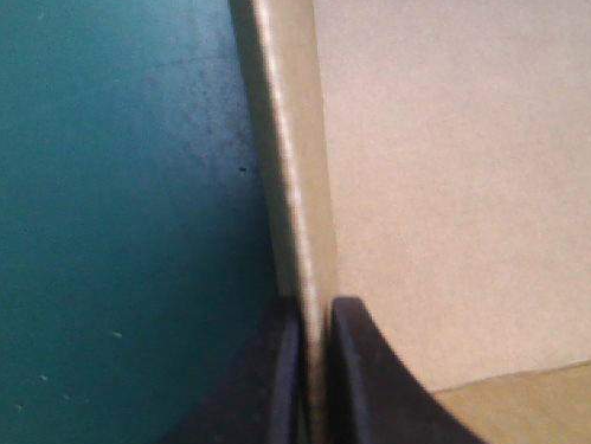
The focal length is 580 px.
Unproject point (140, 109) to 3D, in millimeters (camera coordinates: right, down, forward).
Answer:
(-58, -43, 221)

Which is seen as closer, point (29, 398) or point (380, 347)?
point (380, 347)

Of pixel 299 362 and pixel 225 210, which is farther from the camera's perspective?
pixel 225 210

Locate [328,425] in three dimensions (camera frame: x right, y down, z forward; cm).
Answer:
(0.6, 3.9, 11.5)

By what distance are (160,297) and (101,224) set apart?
35mm

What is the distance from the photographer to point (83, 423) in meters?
0.226

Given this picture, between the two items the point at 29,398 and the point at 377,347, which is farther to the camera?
the point at 29,398

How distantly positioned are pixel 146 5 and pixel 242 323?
0.126m

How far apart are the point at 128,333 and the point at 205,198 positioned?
0.189ft

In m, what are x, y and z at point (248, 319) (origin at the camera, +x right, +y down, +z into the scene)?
(-0.018, 0.037, 0.228)

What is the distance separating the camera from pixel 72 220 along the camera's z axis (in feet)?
0.727

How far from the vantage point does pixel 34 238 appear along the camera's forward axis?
0.221 metres

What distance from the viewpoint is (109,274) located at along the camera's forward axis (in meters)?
0.224

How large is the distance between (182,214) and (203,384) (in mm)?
64

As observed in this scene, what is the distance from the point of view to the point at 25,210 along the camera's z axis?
8.68 inches

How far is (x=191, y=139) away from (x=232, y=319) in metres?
0.071

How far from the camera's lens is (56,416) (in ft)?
0.738

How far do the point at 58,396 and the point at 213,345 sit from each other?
0.191 ft

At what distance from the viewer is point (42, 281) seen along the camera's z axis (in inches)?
8.74

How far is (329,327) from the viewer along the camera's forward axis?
4.56 inches

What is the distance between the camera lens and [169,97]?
222 millimetres
